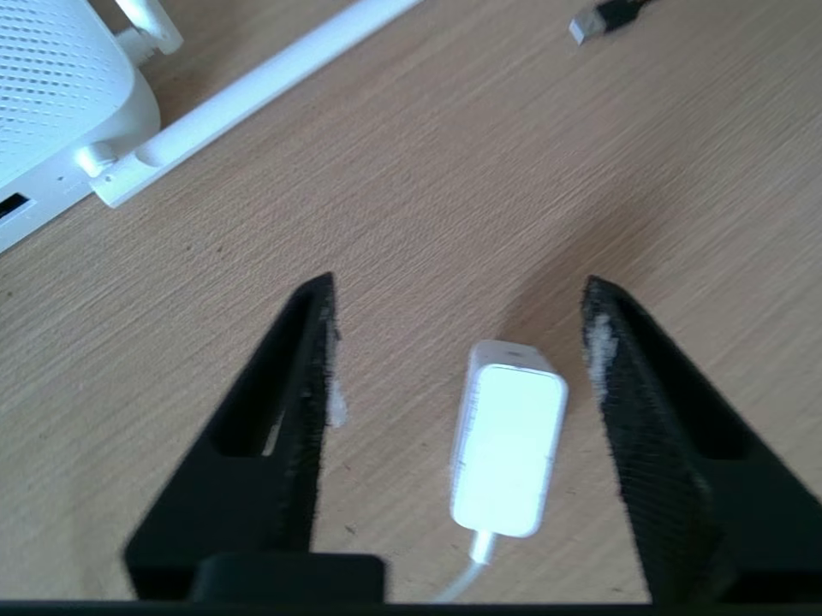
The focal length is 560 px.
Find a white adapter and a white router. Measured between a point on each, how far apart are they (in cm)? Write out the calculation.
White adapter: pixel (517, 392), depth: about 17.1 cm
White router: pixel (11, 105), depth: about 23.4 cm
Gap in the image plane: about 23.3 cm
Depth gap = 23.4 - 17.1 = 6.3 cm
Straight-line distance = sqrt(gap in the image plane^2 + depth gap^2) = sqrt(23.3^2 + 6.3^2) = 24.1 cm
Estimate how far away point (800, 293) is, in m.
0.246
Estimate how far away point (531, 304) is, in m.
0.241
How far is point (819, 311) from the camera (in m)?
0.243
